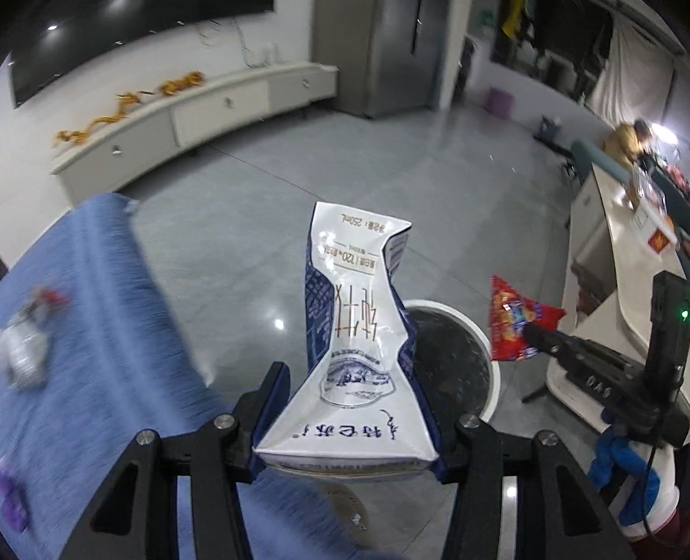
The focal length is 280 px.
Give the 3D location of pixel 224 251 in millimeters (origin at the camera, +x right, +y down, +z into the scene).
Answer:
(-400, -98, 866)

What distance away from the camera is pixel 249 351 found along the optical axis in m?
0.656

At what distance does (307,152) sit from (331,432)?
4.852ft

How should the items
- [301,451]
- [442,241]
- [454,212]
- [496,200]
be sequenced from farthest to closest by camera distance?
[496,200]
[454,212]
[442,241]
[301,451]

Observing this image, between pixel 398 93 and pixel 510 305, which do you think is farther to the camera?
pixel 398 93

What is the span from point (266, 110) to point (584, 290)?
1787mm

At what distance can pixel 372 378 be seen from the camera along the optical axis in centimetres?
9.1

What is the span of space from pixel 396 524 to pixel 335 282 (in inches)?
23.86

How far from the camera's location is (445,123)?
194.4 centimetres

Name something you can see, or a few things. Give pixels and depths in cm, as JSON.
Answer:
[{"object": "white-rimmed bin", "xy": [479, 335], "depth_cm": 42.4}]

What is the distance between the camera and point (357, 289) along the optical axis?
0.379ft

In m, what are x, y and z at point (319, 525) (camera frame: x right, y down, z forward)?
(-0.016, 0.147, 0.118)

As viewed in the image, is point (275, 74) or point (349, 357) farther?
point (275, 74)

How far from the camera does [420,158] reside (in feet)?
4.633

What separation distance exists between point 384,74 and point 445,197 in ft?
3.536

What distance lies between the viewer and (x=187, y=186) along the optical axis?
1.126 m

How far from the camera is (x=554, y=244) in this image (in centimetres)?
106.0

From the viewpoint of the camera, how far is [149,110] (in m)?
0.865
